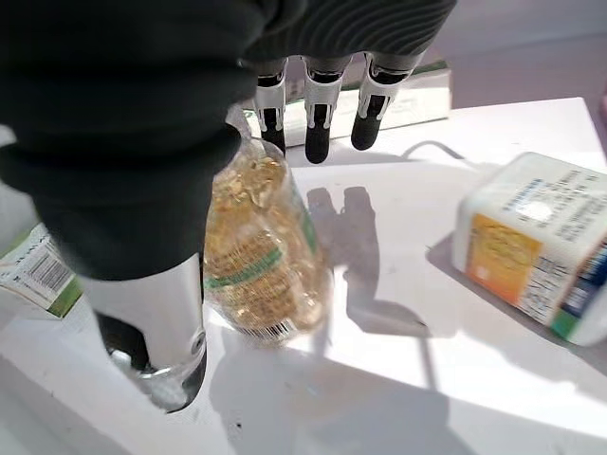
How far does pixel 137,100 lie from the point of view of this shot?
Approx. 4.1 cm
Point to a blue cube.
Not in this picture
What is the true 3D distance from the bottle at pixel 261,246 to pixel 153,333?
Approx. 4.4 cm
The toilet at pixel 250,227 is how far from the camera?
Can't see any toilet
